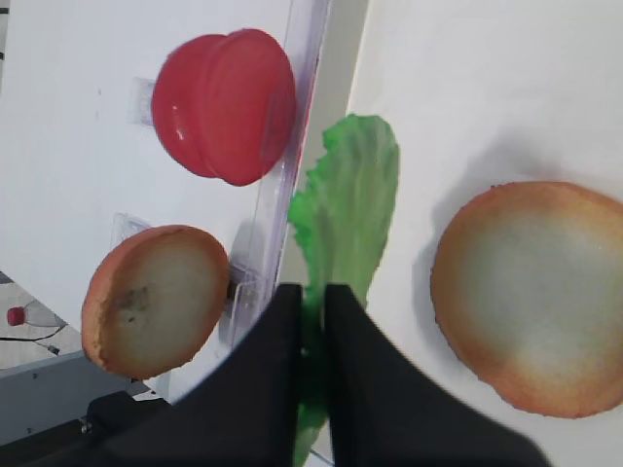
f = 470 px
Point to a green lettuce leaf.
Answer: 350,204
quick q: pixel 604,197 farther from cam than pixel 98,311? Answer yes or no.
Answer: No.
